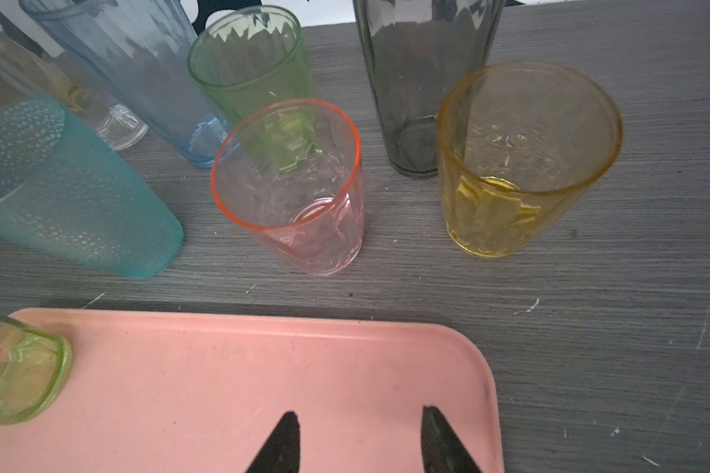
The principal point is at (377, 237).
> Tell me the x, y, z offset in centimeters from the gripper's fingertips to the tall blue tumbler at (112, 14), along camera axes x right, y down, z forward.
-14.6, -17.9, 8.6
